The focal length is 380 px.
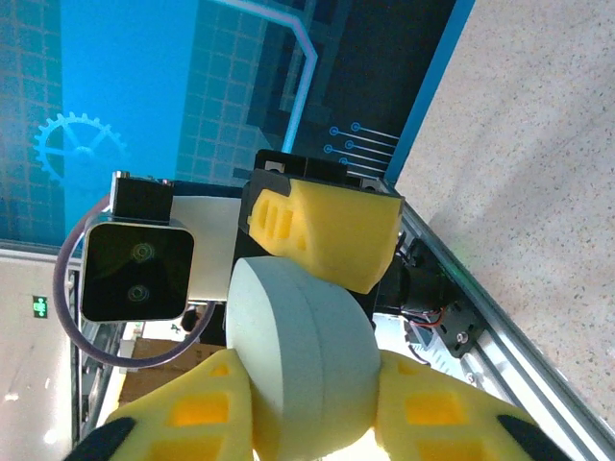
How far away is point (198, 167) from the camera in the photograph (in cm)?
72.3

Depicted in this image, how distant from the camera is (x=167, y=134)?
682 mm

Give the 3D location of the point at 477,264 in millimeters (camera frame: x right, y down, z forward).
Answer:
(219, 39, 489)

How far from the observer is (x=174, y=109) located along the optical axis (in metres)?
0.66

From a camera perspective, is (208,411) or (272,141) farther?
(272,141)

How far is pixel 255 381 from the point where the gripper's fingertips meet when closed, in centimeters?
2.2

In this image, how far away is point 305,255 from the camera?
0.10m

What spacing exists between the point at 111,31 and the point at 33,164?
28.0 cm

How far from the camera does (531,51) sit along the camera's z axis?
0.46m

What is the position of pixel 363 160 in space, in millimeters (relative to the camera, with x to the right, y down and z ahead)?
(113, -152, 778)

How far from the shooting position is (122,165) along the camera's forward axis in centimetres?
69.5

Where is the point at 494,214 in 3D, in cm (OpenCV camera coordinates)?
(23.5, -2.5, 47.4)

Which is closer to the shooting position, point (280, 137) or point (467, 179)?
point (467, 179)

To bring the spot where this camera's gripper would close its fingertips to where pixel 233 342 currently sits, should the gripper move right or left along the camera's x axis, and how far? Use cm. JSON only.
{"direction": "left", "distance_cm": 2.0}

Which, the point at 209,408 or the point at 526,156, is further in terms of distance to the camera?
the point at 526,156

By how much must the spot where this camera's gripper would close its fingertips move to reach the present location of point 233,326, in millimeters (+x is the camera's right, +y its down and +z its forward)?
(-21, -11, 3)

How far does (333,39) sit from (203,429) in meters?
0.70

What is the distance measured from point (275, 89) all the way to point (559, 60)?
433 mm

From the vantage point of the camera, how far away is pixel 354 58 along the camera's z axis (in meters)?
0.67

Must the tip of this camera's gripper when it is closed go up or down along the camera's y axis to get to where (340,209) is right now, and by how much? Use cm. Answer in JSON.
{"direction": "up", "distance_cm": 4.1}

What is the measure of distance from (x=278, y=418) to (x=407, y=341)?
57.1 centimetres

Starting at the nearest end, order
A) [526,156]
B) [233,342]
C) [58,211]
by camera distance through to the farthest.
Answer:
[233,342] < [526,156] < [58,211]

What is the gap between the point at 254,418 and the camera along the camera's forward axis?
0.06 metres

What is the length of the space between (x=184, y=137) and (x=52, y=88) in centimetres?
21.8

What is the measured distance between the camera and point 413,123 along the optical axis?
72.1 cm

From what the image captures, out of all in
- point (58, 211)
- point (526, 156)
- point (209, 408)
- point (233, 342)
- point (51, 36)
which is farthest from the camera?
point (58, 211)

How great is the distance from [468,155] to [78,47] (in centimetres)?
62.4
